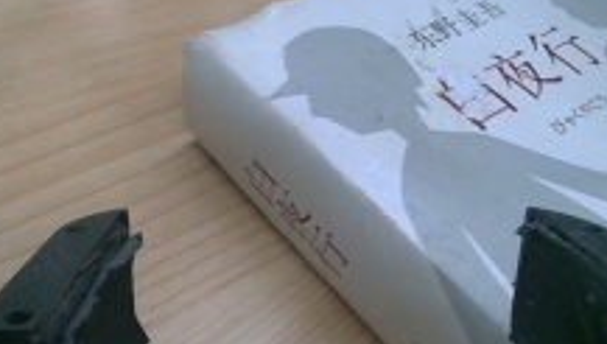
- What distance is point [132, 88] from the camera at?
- Around 20.0 centimetres
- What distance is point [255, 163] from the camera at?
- Around 15.7 centimetres
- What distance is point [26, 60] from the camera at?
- Around 20.0 centimetres
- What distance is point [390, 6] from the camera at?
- Around 18.5 centimetres
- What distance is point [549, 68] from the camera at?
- Around 17.9 centimetres
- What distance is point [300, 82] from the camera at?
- Around 15.5 centimetres
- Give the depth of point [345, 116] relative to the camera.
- Around 15.0 centimetres
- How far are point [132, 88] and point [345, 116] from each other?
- Around 8.5 centimetres
